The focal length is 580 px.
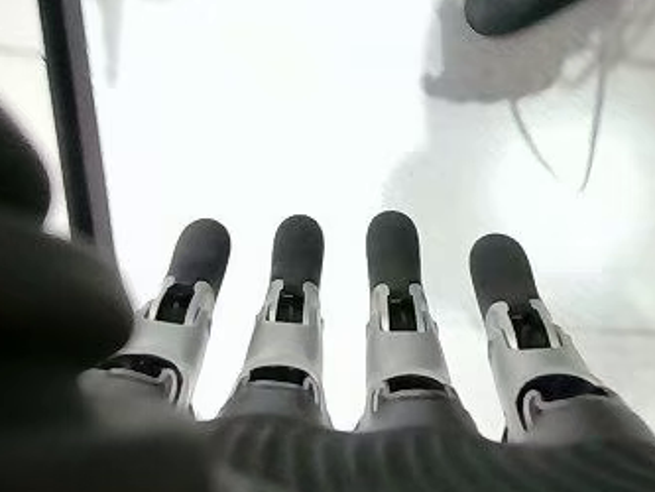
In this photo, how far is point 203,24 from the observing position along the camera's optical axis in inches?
23.47

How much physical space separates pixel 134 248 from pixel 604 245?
475 mm

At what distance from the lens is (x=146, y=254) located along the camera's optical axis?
64.6 centimetres

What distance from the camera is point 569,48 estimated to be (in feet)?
1.687

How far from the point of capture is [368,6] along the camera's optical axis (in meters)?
0.551

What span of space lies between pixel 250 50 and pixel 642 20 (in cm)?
34.7

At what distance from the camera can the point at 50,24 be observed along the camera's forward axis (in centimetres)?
55.9

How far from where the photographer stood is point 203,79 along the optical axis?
60.4 centimetres

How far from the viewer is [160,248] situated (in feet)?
2.104

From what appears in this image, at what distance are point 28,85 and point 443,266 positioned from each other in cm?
42.6

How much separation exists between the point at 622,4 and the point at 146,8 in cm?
44.9

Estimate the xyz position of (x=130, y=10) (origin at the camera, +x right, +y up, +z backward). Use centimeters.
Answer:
(-20.8, 24.9, -61.3)

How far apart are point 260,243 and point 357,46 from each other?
0.217m

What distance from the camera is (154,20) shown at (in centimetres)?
60.8

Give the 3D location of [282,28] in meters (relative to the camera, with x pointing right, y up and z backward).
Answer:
(-0.044, 0.214, -0.575)

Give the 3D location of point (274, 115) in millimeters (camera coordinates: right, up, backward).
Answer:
(-54, 133, -590)

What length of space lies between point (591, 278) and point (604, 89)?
16.4 cm

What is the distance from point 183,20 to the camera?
0.601 meters
